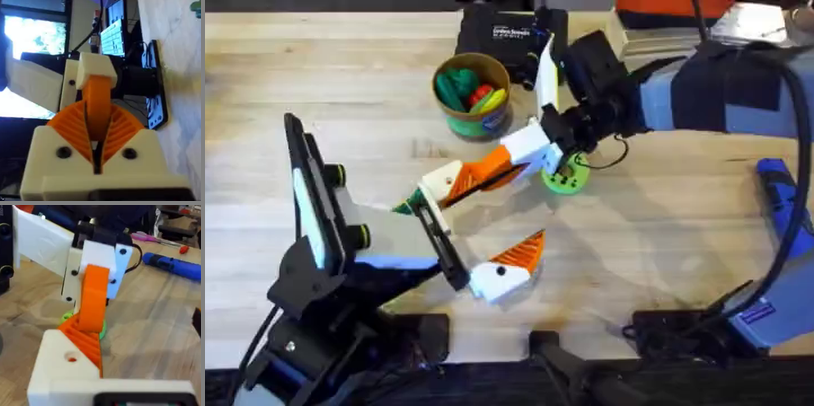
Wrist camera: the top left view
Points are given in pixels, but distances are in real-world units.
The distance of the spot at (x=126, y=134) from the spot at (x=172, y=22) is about 1.1 ft.
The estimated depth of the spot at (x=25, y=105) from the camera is 7.6 ft.
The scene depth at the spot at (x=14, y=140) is 5.2 ft.
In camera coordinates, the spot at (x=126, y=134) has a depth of 0.5 ft.
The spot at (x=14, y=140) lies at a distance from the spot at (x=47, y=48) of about 5.0 ft.
